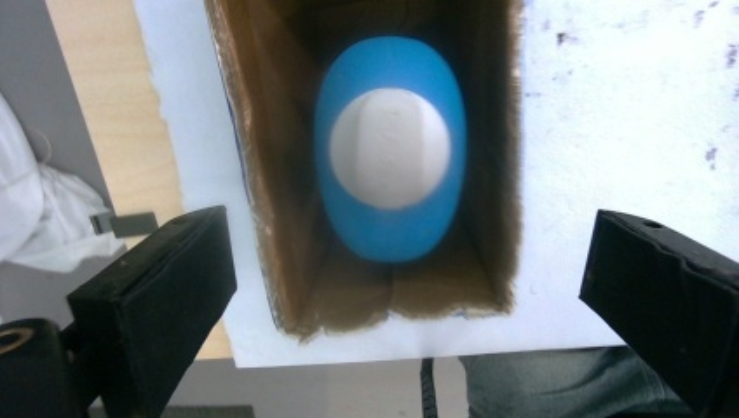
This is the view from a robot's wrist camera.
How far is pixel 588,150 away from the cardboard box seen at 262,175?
0.250 m.
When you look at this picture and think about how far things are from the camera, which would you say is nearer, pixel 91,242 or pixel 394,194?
Pixel 394,194.
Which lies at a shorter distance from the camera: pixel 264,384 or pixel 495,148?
Pixel 495,148.
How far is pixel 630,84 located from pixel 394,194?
0.256 m.
